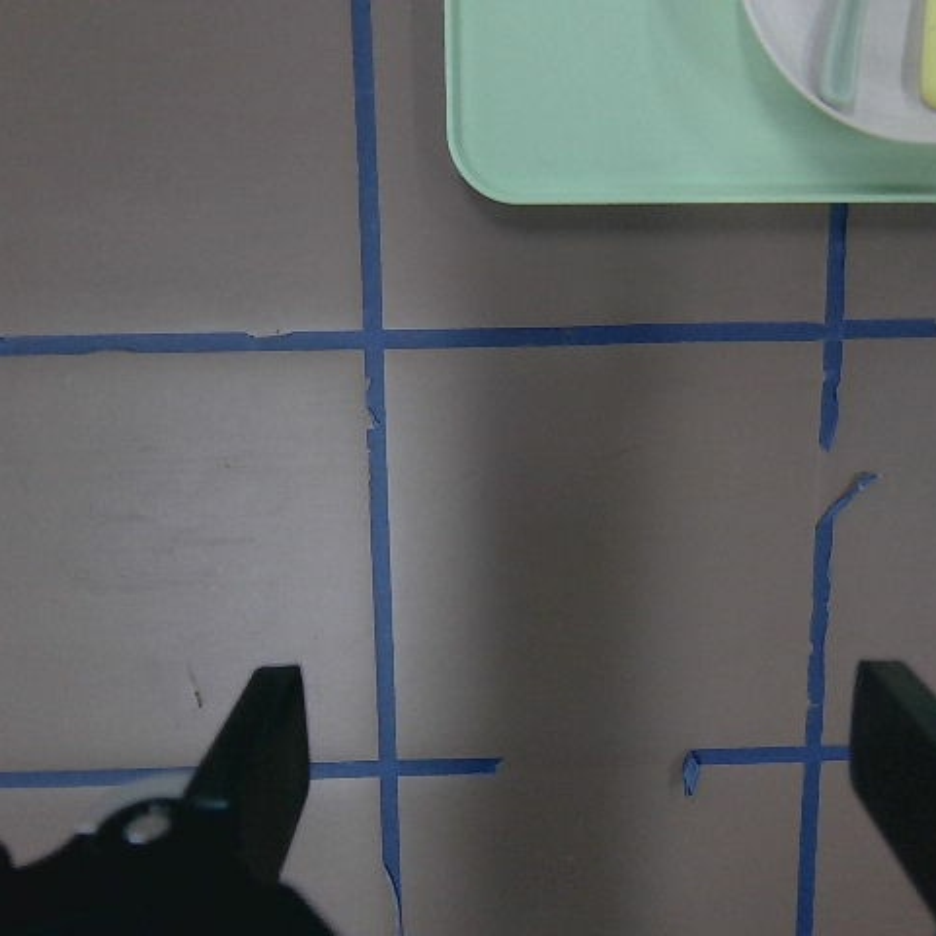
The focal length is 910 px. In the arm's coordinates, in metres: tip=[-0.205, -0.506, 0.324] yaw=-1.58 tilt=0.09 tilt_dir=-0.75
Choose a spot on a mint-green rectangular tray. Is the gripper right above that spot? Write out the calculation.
Mint-green rectangular tray: pixel (654, 102)
Where the gripper would land: (512, 451)
Gap right in the picture ≈ 0.072 m
Gap up in the picture ≈ 0.172 m
Picture right, in the arm's axes = (cos(yaw), sin(yaw)) = (cos(-1.58), sin(-1.58)) = (-0.009, -1.000)
Picture up, in the arm's axes = (-sin(yaw), cos(yaw)) = (1.000, -0.009)
Move = gap right * picture right + gap up * picture up = 0.072 * (-0.009, -1.000) + 0.172 * (1.000, -0.009) = (0.171, -0.074) m
New position = tip + move = (-0.205, -0.506) + (0.171, -0.074) = (-0.034, -0.580) m
Length of the move = sqrt(0.171^2 + (-0.074)^2) = 0.186 m
Lined up (within 0.02 m)? 0.186 >= 0.02, so no
